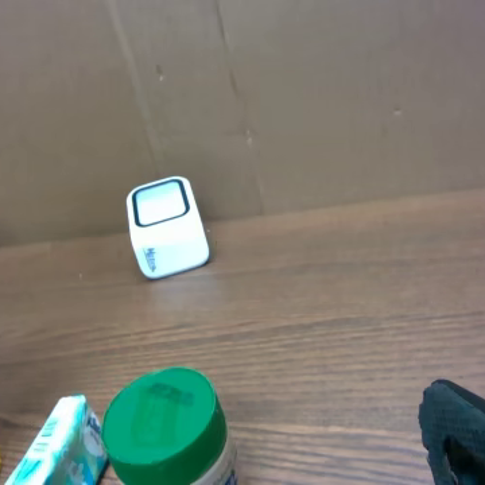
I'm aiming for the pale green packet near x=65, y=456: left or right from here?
left
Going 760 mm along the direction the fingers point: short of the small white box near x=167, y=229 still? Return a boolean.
False
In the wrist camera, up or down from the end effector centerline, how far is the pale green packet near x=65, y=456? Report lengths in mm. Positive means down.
167
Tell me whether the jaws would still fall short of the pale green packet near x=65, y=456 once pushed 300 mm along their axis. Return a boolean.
False
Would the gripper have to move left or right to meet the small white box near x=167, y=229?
left
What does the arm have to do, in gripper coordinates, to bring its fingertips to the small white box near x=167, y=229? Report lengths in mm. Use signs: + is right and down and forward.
-58, 138, 419
